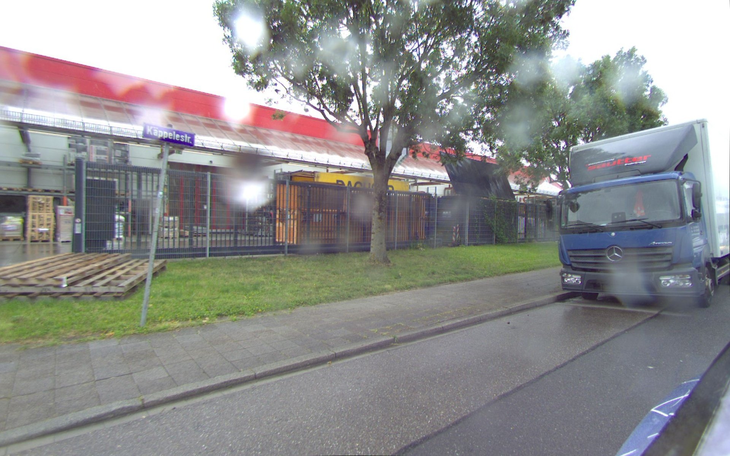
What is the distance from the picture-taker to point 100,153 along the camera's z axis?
19.7m

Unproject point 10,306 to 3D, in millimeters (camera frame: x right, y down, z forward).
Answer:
(-4848, 1100, 5229)

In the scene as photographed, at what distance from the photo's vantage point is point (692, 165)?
7.72m

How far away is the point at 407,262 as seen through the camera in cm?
1204

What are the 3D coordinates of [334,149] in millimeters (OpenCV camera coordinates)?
(-2187, -6034, 32113)

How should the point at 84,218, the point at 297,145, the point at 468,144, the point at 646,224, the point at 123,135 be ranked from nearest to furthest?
the point at 646,224 → the point at 84,218 → the point at 468,144 → the point at 123,135 → the point at 297,145

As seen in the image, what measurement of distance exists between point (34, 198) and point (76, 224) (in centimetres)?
1165

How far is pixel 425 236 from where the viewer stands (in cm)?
1733

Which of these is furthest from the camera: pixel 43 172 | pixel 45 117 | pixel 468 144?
pixel 43 172

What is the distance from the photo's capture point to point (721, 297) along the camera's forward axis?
310 inches

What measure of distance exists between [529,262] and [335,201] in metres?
7.20

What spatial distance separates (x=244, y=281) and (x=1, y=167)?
60.6 ft

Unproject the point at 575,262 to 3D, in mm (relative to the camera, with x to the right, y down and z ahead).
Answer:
(4467, 780, 7827)

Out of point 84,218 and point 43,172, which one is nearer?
point 84,218

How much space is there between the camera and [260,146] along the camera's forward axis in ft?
87.7

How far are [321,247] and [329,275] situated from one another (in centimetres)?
421

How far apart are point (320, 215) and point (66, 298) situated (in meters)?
9.21

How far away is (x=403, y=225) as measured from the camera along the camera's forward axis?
1661 cm

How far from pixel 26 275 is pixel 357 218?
10.8 m

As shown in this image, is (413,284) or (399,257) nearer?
(413,284)

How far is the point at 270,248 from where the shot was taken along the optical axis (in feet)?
40.0

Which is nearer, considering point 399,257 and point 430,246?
point 399,257

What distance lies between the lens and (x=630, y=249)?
7.10 m
